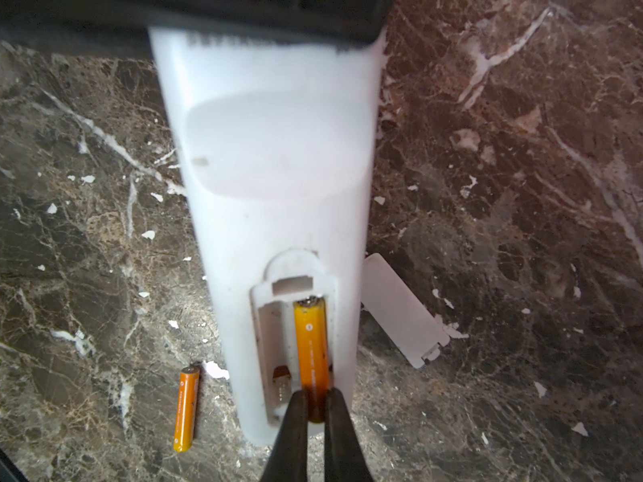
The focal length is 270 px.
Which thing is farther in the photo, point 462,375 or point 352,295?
point 462,375

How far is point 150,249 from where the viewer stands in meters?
0.168

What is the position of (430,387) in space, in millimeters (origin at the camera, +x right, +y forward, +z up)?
(62, 155, -79)

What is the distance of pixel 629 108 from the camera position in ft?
0.520

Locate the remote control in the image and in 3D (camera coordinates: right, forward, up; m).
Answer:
[277, 166], at (-0.010, 0.063, 0.016)

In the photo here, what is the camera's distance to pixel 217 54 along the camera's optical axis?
0.171ft

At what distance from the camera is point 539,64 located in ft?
0.533

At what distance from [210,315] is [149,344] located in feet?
0.141

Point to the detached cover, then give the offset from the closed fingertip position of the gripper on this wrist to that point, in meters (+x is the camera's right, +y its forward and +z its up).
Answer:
(398,307), offset (0.047, 0.061, 0.018)

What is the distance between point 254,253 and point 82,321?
175 mm

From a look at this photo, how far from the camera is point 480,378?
154 mm

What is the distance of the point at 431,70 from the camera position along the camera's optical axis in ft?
0.543

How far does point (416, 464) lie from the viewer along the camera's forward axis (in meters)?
0.153

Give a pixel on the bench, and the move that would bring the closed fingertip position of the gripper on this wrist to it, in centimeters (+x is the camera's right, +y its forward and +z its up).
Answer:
(515,166), offset (11.4, 6.7, 9.3)

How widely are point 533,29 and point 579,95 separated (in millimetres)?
44

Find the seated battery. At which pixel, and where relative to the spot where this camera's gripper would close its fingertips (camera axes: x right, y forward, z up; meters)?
(310, 346), offset (0.000, -0.008, 0.022)

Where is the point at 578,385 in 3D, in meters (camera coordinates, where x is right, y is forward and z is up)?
(0.142, 0.152, -0.075)

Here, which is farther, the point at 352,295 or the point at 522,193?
the point at 522,193

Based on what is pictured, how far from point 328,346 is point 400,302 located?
3.05 inches

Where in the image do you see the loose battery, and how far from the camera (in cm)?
(186, 411), 15.3 cm

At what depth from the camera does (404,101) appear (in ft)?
0.542
